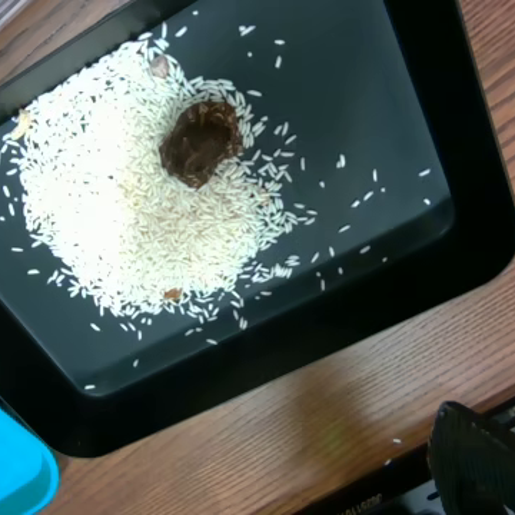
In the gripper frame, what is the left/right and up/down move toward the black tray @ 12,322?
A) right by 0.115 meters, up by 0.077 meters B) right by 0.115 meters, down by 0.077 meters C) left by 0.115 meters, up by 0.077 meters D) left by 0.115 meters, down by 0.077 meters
D)
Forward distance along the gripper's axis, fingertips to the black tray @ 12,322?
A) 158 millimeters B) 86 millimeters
A)
